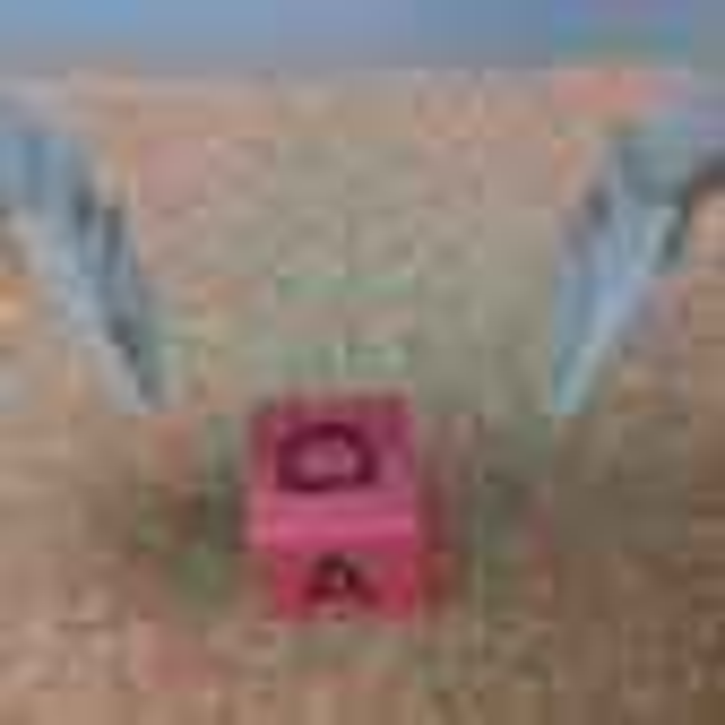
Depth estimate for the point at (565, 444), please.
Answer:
Approximately 226 mm.
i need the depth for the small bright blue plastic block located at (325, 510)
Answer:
I can't spot any small bright blue plastic block.
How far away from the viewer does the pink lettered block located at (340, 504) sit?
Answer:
Its depth is about 176 mm.
